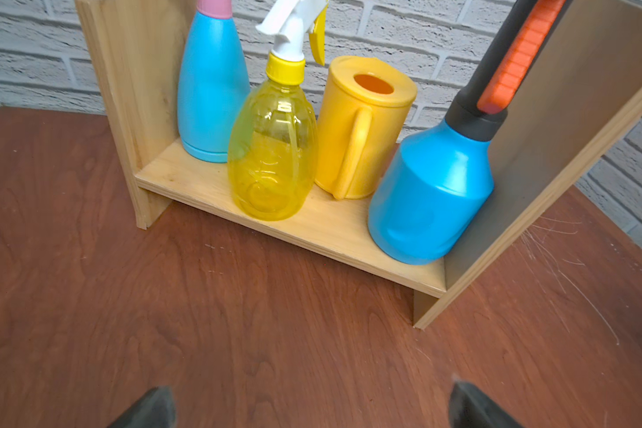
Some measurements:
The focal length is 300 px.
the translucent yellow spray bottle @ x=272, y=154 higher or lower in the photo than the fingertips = higher
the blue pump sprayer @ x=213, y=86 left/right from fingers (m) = left 0.099
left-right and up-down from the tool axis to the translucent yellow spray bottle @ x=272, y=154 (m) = left 0.036, up 0.025
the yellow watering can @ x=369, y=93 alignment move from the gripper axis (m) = right 0.051, up 0.068
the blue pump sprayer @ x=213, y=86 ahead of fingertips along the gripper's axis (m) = 0.259
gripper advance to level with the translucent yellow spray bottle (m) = 0.195
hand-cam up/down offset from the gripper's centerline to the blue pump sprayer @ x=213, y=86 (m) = up 0.073
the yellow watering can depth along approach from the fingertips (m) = 0.235
